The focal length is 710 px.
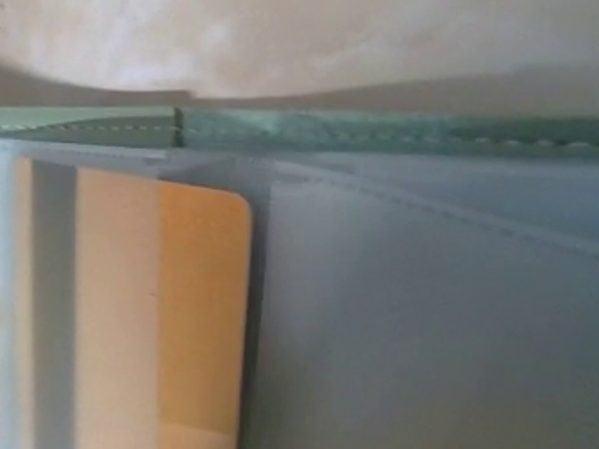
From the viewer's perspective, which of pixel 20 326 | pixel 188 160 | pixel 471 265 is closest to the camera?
pixel 471 265

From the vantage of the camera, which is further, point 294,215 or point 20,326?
point 20,326

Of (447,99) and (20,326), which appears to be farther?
(20,326)

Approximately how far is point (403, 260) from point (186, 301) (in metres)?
0.034

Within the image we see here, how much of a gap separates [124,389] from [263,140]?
47 millimetres

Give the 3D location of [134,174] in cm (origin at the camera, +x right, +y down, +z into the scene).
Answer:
(-2.5, -0.7, 10.4)

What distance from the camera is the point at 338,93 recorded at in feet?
0.296

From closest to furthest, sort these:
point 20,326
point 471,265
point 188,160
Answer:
1. point 471,265
2. point 188,160
3. point 20,326

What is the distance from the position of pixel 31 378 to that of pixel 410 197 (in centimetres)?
8.4

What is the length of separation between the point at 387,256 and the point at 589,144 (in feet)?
0.077

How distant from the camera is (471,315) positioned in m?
0.077

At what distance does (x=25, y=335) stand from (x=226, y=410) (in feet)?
0.160

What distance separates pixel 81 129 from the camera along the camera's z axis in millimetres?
113

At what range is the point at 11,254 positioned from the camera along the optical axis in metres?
0.123

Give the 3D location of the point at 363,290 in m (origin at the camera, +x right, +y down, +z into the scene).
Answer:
(0.007, 0.008, 0.085)

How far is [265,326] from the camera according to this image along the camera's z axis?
0.308 feet

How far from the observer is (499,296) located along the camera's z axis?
7.5 cm

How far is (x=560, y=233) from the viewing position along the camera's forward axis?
0.235 feet

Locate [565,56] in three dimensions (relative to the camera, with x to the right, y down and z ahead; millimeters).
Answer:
(26, -17, 75)

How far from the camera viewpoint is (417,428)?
0.082 m

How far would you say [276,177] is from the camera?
0.091 m

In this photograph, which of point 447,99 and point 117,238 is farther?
point 117,238
